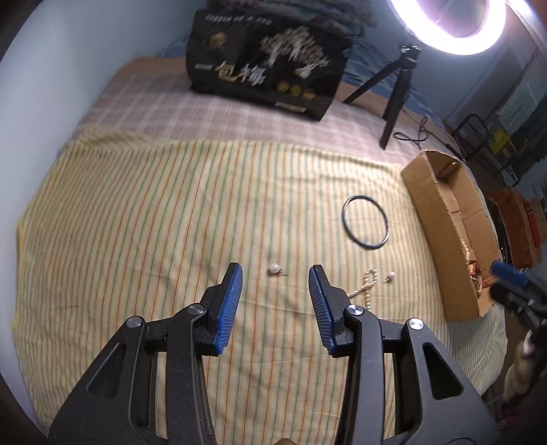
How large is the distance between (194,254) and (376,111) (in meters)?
0.459

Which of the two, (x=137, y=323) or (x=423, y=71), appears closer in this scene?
(x=137, y=323)

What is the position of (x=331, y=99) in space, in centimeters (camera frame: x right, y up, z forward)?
(8.7, 17.5, 27.5)

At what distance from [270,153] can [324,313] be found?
0.212m

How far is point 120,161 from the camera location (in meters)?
0.200

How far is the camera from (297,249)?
8.19 inches

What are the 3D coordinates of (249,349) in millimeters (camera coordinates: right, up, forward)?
(-21, -116, 156)

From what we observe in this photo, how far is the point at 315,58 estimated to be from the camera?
23.1 centimetres

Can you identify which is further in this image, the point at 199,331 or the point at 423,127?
the point at 423,127

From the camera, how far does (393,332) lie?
6.3 centimetres

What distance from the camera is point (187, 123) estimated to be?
9.85 inches

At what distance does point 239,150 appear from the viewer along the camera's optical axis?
9.63 inches

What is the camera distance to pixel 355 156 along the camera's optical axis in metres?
0.278

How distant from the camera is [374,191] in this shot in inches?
10.41

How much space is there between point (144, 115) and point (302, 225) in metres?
0.274

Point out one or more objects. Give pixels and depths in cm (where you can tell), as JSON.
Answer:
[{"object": "black ring", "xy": [366, 221]}, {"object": "tripod", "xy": [397, 89], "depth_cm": 26.5}, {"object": "pearl earring", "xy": [274, 269], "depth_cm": 19.3}, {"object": "black printed bag", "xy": [267, 58], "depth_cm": 23.7}, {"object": "box", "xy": [441, 219], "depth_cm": 21.7}, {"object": "small pearl strand", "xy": [367, 286]}]

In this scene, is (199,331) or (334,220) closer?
(199,331)
